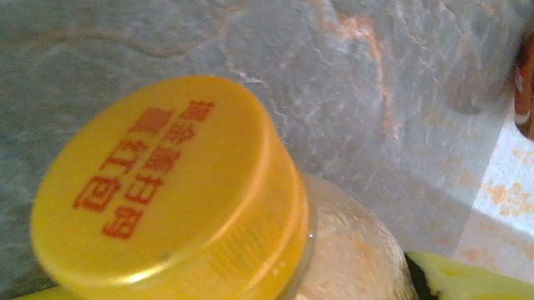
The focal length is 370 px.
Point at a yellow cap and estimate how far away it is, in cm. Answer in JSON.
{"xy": [170, 212], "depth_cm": 5.0}
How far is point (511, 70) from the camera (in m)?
0.306
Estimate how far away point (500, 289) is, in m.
0.067
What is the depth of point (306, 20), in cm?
9.8
